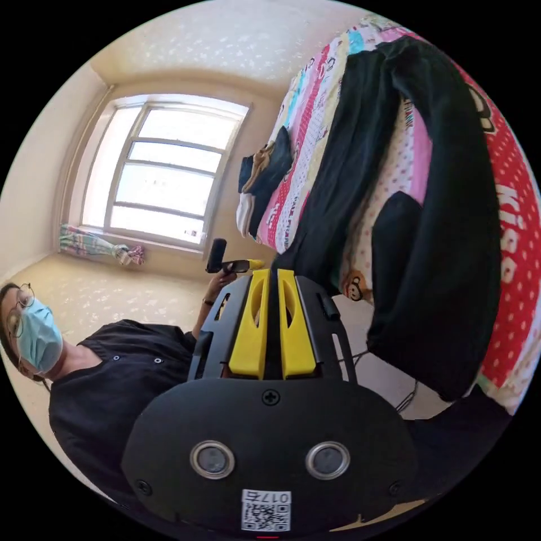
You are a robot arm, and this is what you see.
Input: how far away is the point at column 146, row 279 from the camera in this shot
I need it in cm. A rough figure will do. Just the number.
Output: 135
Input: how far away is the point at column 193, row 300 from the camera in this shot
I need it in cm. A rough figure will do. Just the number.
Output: 136
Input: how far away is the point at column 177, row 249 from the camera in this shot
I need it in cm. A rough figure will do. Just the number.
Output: 160
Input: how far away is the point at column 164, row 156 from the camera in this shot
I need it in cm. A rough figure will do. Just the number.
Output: 130
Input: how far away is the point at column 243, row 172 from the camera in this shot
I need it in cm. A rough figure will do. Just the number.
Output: 74
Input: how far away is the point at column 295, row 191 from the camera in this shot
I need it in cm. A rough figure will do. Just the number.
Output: 50
